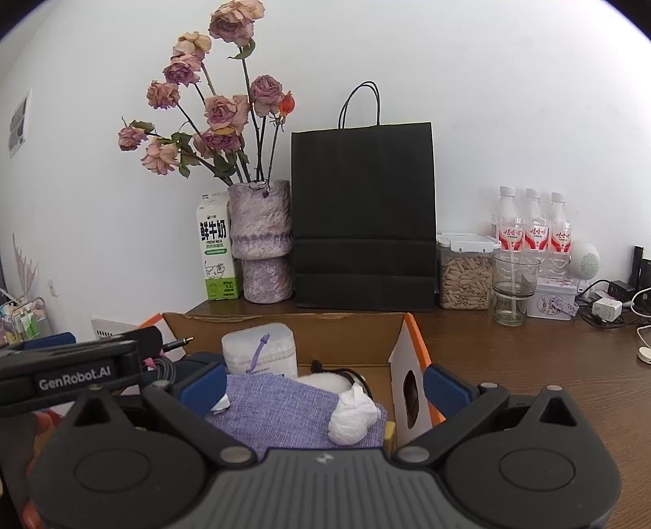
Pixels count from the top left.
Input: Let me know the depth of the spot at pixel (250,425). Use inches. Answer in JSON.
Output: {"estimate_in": 7.7}
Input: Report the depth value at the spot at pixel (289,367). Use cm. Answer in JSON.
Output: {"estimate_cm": 27.7}
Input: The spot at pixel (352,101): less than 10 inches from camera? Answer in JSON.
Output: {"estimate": false}
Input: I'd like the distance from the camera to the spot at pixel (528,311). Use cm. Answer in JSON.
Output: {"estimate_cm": 45.6}
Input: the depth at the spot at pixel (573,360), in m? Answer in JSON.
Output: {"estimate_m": 0.313}
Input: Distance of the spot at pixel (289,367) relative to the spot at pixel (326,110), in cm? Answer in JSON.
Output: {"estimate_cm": 53.5}
